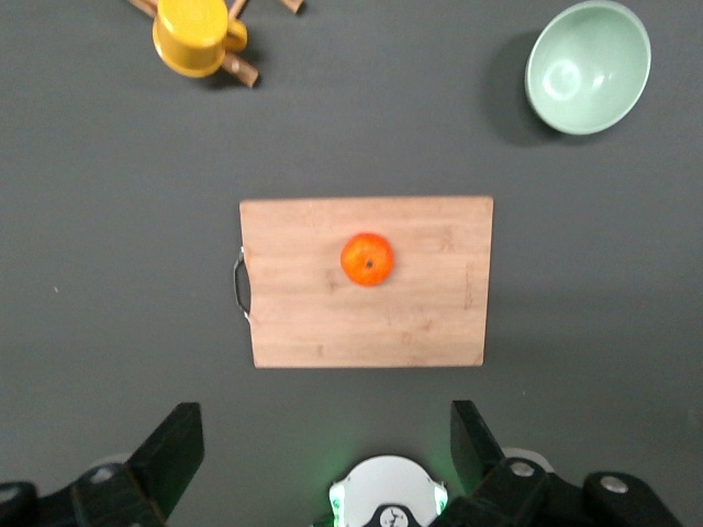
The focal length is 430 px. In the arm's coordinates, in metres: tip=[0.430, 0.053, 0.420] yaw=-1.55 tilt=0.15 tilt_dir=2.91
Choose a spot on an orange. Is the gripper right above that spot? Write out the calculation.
Orange: at (367, 253)
Spot straight below the gripper: (357, 251)
Gap right in the picture ≈ 0.012 m
Gap up in the picture ≈ -0.002 m
Picture right, in the arm's axes = (cos(yaw), sin(yaw)) = (cos(-1.55), sin(-1.55)) = (0.021, -1.000)
Picture up, in the arm's axes = (-sin(yaw), cos(yaw)) = (1.000, 0.021)
Move = gap right × picture right + gap up × picture up = 0.012 × (0.021, -1.000) + (-0.002) × (1.000, 0.021) = (-0.002, -0.012) m
New position = tip + move = (0.430, 0.053) + (-0.002, -0.012) = (0.428, 0.041) m
Distance to move = √((-0.002)² + (-0.012)²) = 0.012 m
Lined up (within 0.02 m)? 0.012 < 0.02, so yes
